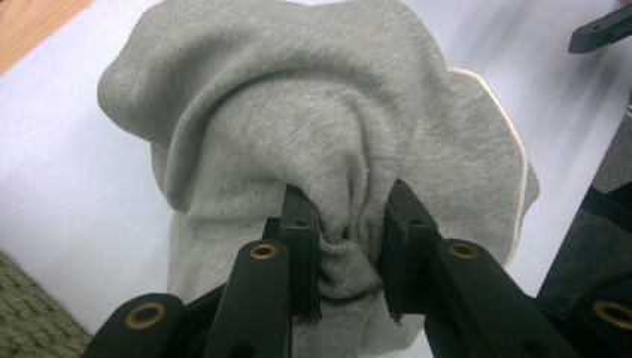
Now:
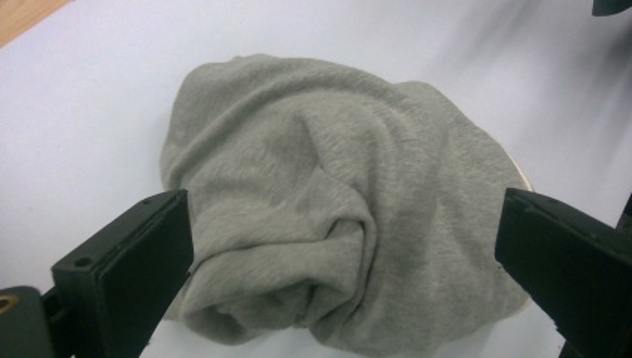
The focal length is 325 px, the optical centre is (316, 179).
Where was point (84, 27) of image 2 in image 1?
[102, 36]
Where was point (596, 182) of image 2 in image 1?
[559, 185]
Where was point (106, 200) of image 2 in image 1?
[149, 208]
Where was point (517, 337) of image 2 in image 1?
hidden
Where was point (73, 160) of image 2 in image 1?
[113, 171]
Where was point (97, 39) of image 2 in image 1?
[117, 49]
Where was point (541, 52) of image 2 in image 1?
[522, 68]
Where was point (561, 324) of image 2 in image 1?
on the gripper
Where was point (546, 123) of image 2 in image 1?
[523, 133]
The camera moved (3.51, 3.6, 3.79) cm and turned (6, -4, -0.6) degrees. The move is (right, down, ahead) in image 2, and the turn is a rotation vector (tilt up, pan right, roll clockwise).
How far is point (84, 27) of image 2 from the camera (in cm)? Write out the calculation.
In image 1: (102, 36)
Lens distortion: small
Corrected for the turn = (102, 36) rotated by (-6, 4, 0.6) degrees = (142, 78)
Parallax in x = 142 - 84 = 58 px
Pixels from centre = 142 - 316 = -174 px
Depth = (focal length * move right - pixels from centre * move ahead) / parallax = (325 * 3.51 - (-174) * 3.79) / 58 = (1140.75 - (-659.46)) / 58 = 1800.21 / 58 = 31.0 cm
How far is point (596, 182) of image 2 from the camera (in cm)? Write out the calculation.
In image 1: (559, 185)
Lens distortion: small
Corrected for the turn = (559, 185) rotated by (-6, 4, 0.6) degrees = (598, 223)
Parallax in y = 223 - 182 = 41 px
Pixels from centre = 223 - 179 = 44 px
Depth = (focal length * move down - pixels from centre * move ahead) / parallax = (325 * 3.6 - 44 * 3.79) / 41 = (1170 - 166.76) / 41 = 1003.24 / 41 = 24.5 cm
